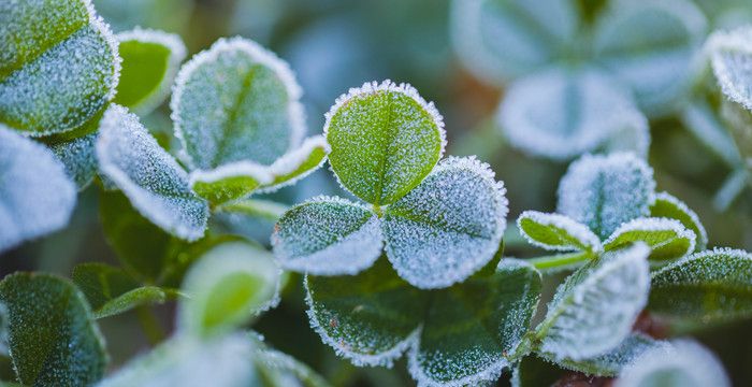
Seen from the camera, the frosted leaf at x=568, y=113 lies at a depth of 12.9 centimetres.
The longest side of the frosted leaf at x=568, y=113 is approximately 1.5 centimetres.
